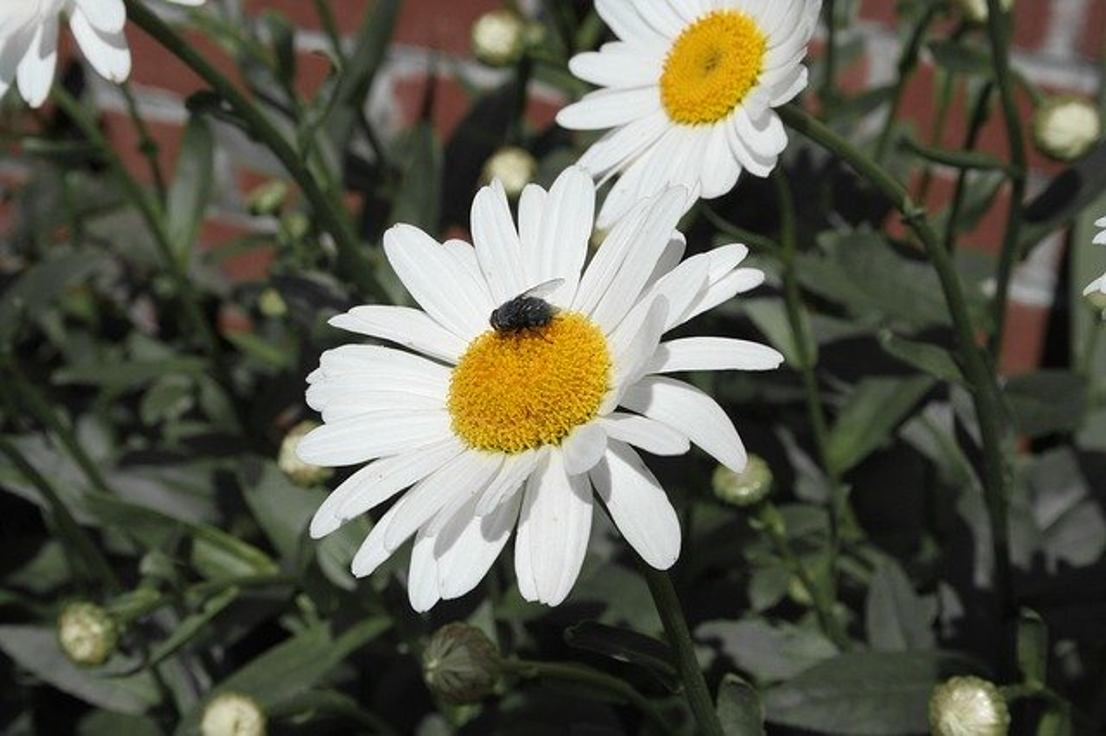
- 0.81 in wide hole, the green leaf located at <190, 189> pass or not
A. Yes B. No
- A
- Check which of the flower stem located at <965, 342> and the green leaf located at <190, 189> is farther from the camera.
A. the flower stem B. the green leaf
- B
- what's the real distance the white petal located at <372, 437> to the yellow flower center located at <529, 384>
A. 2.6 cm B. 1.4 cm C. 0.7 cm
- A
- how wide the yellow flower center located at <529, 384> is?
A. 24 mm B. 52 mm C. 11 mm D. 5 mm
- A
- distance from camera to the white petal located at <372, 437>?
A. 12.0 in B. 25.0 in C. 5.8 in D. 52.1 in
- A
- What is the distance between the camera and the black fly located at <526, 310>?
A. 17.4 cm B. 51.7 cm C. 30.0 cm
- C
